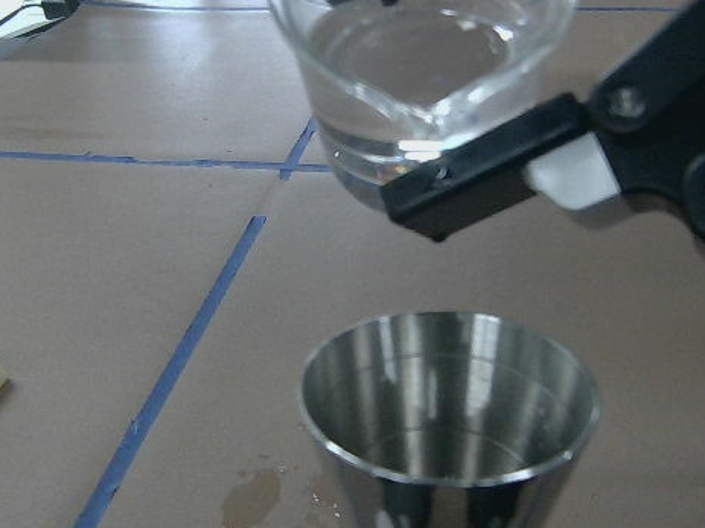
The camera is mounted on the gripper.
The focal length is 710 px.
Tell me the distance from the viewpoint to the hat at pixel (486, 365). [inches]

not found

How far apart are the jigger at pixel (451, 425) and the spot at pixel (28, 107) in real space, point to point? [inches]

25.0 in

